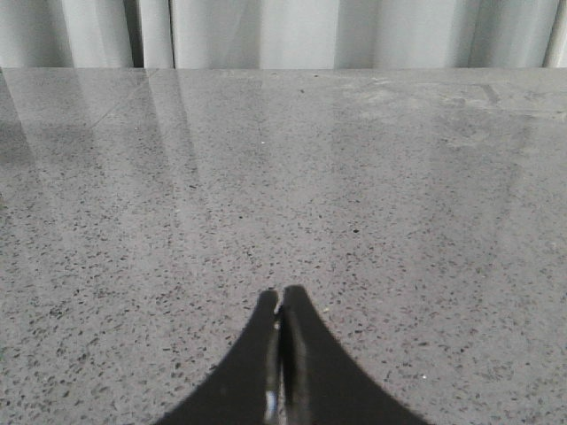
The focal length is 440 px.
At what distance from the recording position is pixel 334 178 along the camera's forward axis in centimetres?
33.2

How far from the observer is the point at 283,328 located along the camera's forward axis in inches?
3.59

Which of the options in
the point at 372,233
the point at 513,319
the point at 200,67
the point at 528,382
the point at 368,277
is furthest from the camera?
the point at 200,67

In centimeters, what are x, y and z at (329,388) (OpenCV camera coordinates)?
(0.8, 3.0, 7.0)

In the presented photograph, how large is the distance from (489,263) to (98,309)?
206 mm

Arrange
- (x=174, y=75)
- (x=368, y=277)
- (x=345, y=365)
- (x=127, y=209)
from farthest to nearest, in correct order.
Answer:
1. (x=174, y=75)
2. (x=127, y=209)
3. (x=368, y=277)
4. (x=345, y=365)

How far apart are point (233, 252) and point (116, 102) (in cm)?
32.5

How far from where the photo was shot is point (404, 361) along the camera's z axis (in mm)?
186

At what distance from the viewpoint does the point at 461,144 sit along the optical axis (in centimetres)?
38.6

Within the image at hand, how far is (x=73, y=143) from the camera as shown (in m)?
0.393

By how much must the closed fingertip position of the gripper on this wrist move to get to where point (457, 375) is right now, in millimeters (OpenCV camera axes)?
(69, 39, 63)

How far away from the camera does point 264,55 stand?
63.2 centimetres

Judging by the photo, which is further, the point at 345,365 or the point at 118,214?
the point at 118,214

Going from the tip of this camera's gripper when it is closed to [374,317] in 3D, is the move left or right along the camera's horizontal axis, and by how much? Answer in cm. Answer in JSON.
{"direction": "right", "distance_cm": 4.1}

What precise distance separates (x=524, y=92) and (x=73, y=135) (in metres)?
0.494

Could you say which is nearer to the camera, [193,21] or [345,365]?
[345,365]

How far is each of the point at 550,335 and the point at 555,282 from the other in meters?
0.042

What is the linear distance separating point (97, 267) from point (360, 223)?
157 mm

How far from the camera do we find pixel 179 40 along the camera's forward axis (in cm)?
61.3

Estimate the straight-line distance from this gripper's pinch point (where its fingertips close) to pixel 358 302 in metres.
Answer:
0.108

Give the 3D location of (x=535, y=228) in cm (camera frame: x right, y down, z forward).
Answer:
(15.7, 1.6, 27.1)

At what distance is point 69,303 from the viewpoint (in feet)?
0.713

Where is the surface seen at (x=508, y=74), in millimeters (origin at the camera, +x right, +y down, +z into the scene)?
(301, -169, 583)

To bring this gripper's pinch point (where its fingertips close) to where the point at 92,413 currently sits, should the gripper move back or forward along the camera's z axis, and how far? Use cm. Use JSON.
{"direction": "forward", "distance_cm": 5.0}

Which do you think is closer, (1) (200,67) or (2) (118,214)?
(2) (118,214)

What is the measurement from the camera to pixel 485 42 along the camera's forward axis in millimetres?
627

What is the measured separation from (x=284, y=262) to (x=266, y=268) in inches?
0.45
